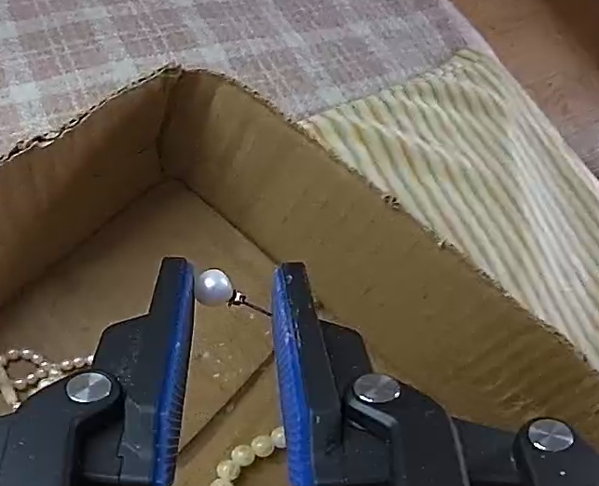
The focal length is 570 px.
I want to know how far the surface at column 170, row 263 is from the camera. In m, please. Answer: 0.115
Tell me the distance between the open cardboard box at pixel column 424, row 239 and the pearl earring at pixel column 214, row 288. In m, please. Answer: 0.088
Does the open cardboard box at pixel column 424, row 239 appear deeper in the image than the pearl earring at pixel column 214, row 288? (Y/N) Answer: Y.
Does the surface at column 86, row 281 sit beyond the 0.4 m mark from the camera? (Y/N) Answer: N.
How distant is the surface at column 463, row 219 from the surface at column 54, row 312, in m? Answer: 0.188
Estimate the distance from the camera to the surface at column 382, row 296. In m, please. Answer: 0.207
How far back from the surface at column 54, row 312 is the surface at column 463, row 219 along the optical axis, in m? Answer: 0.086
